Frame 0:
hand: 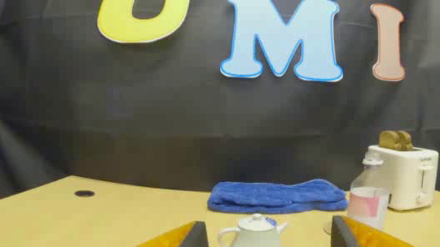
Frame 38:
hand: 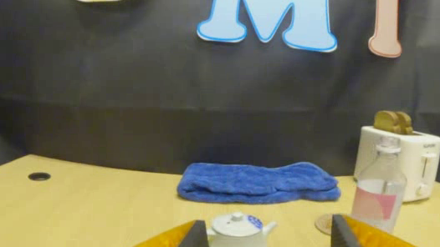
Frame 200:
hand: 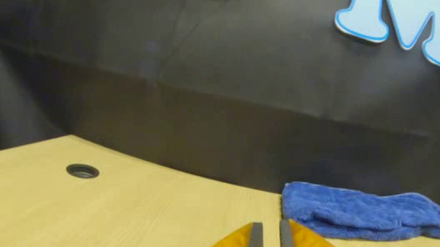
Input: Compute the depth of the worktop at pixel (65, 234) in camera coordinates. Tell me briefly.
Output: The depth is 23.7 cm.
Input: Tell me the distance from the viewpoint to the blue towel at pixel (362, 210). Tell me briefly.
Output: The camera is 40.5 cm from the blue towel at pixel (362, 210).
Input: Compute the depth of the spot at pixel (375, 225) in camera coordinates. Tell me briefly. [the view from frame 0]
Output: Its depth is about 32.6 cm.
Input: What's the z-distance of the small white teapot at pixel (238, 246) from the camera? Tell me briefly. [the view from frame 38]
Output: 29.3 cm, roughly.
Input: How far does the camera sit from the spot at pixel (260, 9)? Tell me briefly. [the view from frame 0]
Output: About 78.5 cm.
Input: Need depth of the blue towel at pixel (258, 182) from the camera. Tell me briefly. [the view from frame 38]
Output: The blue towel at pixel (258, 182) sits about 59.7 cm away.
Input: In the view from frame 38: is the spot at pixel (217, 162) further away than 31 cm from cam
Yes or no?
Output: Yes.
